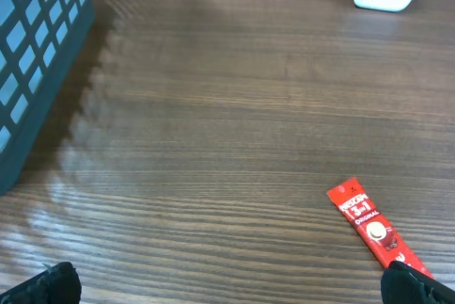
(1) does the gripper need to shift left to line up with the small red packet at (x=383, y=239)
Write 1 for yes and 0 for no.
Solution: 0
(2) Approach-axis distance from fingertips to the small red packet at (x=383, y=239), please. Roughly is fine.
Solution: 14 cm
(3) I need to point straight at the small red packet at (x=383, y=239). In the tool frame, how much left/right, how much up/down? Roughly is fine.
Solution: right: 13 cm; down: 10 cm
